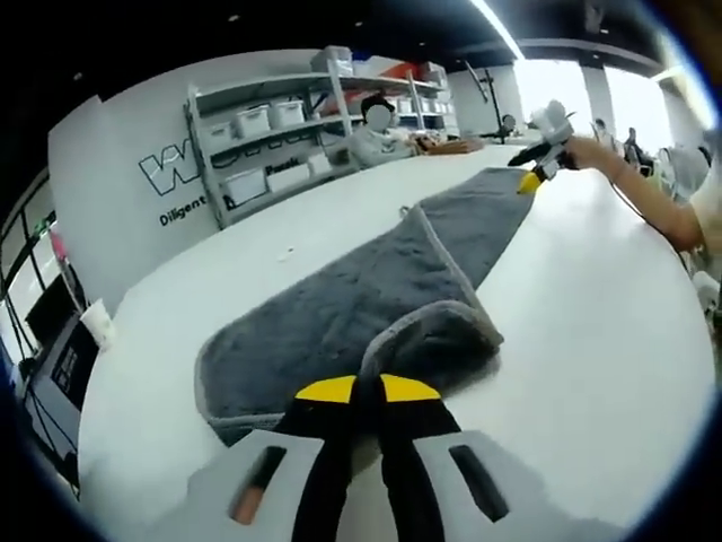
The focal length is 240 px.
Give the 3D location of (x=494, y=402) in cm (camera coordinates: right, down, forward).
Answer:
(7.4, 7.6, 10.8)

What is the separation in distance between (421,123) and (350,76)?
4.571 ft

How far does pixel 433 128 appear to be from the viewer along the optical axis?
4.15 meters

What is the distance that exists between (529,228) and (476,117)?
5930 mm

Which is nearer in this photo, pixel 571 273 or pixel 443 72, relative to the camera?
pixel 571 273

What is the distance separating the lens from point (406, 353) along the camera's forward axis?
0.14 m

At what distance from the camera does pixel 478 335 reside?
0.14m

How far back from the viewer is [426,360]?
13.6cm

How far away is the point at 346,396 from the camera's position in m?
0.09

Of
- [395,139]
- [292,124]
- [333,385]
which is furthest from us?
[292,124]

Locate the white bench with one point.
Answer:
(587, 339)

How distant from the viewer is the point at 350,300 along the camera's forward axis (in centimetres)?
20.9

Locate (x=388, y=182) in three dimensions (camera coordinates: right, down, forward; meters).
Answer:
(0.073, -0.279, 0.723)

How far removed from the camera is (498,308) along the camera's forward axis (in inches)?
6.69

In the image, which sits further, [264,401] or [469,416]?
[264,401]

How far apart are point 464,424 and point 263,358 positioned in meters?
0.15

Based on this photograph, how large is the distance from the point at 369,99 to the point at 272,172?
1.47 meters

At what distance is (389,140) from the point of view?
5.058 ft
